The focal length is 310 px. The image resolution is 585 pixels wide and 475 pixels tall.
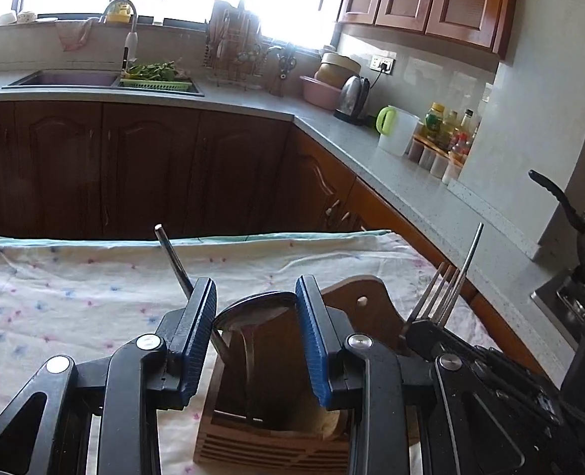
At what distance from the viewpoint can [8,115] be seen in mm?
659

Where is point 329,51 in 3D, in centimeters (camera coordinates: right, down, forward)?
(24.3, -105.1, 154.1)

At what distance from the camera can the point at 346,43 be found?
1.657m

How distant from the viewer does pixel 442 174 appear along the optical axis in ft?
3.088

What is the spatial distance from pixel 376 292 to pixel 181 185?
1093 millimetres

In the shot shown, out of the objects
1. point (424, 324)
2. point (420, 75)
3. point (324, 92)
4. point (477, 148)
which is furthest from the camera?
point (324, 92)

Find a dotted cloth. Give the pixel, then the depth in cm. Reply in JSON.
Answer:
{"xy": [42, 303], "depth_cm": 25.4}

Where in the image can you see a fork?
(436,296)

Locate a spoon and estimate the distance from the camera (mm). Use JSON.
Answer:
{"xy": [255, 318], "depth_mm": 122}

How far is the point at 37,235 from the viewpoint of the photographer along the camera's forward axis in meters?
0.976

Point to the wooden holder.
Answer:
(268, 429)

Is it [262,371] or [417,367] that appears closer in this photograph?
[417,367]

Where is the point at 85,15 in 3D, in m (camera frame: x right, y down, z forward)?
(-1.039, -1.135, 1.012)

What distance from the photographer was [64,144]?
0.831 metres

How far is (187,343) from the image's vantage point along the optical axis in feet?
0.273

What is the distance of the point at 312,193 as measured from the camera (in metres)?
1.039

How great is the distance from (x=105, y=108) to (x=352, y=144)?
0.848 meters

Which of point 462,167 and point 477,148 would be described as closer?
point 477,148

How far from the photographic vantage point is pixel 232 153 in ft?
3.722

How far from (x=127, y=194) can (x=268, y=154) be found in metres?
0.584

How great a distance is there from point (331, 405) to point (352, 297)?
10.3 centimetres
